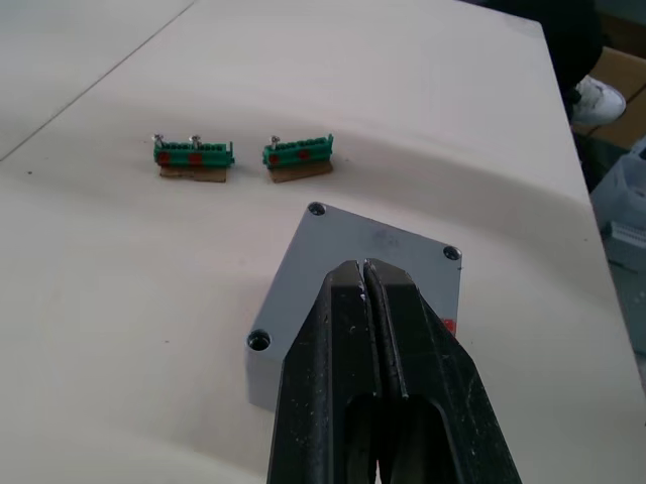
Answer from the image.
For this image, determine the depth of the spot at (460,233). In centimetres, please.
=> I'd say 26.0 cm.
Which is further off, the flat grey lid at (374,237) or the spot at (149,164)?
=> The farther one is the spot at (149,164).
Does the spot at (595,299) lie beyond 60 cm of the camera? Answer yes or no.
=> No
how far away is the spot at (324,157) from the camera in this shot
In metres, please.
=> I'd estimate 0.276 m.
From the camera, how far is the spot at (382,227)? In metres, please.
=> Estimated at 0.181 m.
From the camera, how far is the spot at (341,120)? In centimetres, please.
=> About 31.4 cm from the camera.
